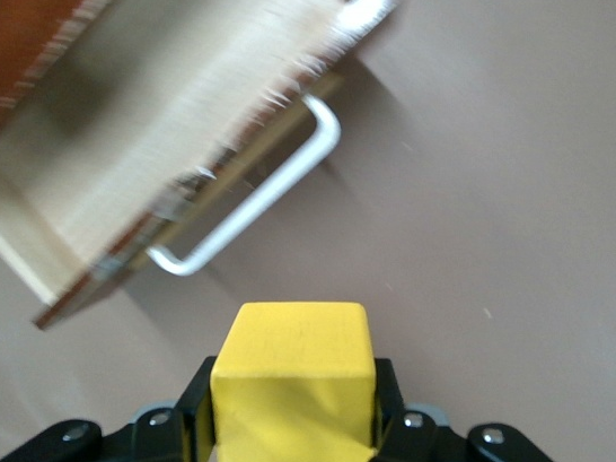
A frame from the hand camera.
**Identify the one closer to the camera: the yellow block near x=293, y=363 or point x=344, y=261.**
the yellow block near x=293, y=363

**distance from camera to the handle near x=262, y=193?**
approx. 13.9 inches

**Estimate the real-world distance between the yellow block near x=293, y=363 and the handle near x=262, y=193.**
approx. 9.0 inches

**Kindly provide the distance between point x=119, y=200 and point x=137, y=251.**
approx. 2.1 inches

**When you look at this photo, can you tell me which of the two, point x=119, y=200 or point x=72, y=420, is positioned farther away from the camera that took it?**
point x=119, y=200

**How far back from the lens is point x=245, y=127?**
approx. 10.5 inches

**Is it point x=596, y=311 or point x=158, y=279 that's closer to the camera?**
point x=596, y=311

